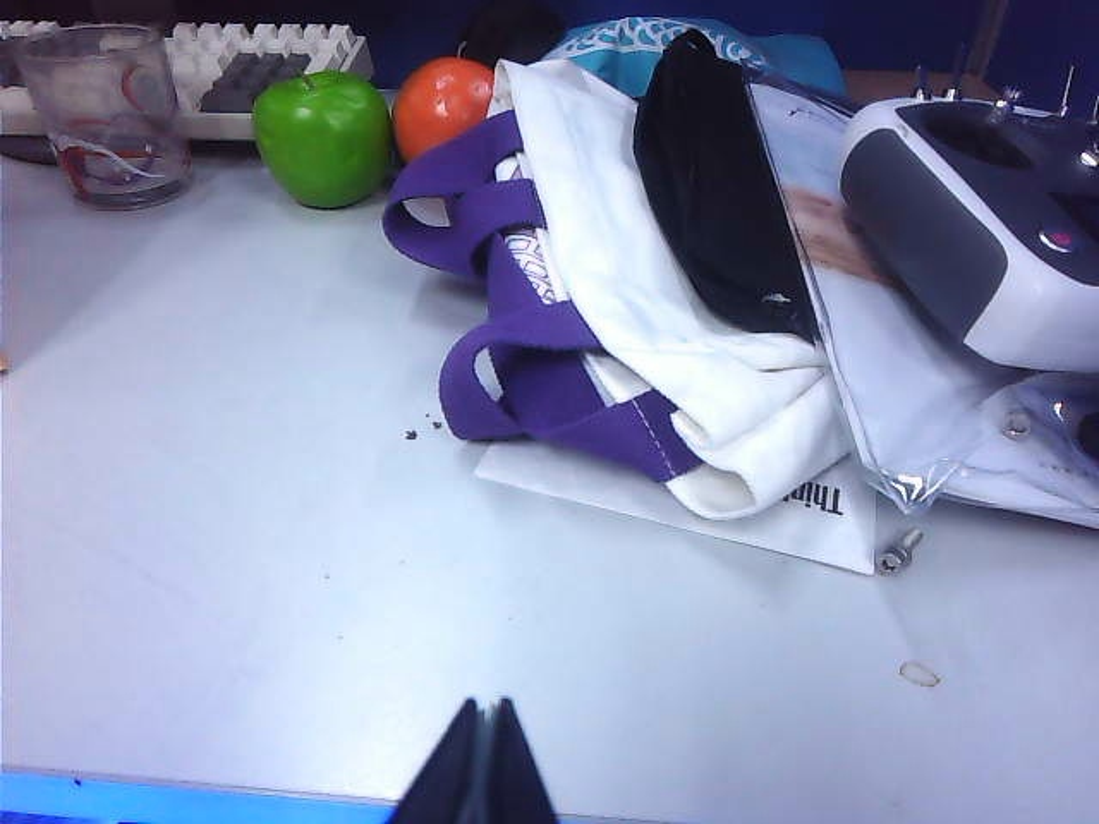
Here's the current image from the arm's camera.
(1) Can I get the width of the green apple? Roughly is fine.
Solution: Approx. 8 cm.
